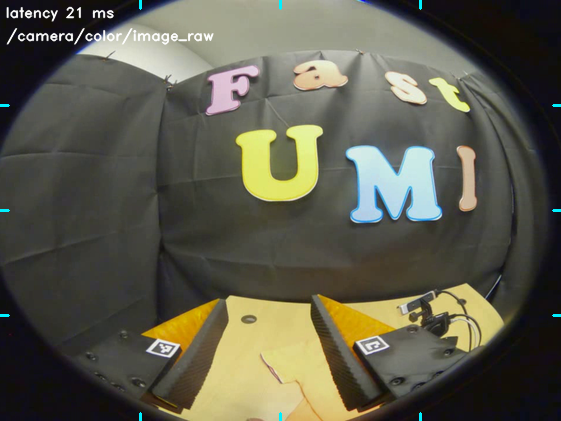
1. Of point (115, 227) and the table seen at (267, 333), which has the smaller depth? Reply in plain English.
In this photo, of point (115, 227) and the table seen at (267, 333), the one closer to the camera is the table seen at (267, 333).
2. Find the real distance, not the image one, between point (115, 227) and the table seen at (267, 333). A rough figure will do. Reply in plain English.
The distance from point (115, 227) to the table seen at (267, 333) is 0.83 m.
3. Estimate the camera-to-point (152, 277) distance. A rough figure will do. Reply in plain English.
The camera is separated from point (152, 277) by 0.76 m.
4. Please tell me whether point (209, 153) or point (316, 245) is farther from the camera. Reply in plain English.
For point (209, 153) versus point (316, 245), the deeper object is point (209, 153).
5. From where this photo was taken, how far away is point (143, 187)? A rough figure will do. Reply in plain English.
Seen from the camera, point (143, 187) lies at a depth of 0.82 m.
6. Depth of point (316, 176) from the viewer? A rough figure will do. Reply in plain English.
The camera is separated from point (316, 176) by 0.72 m.
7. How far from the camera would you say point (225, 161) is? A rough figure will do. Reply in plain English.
Point (225, 161) sits 0.82 m from the camera.
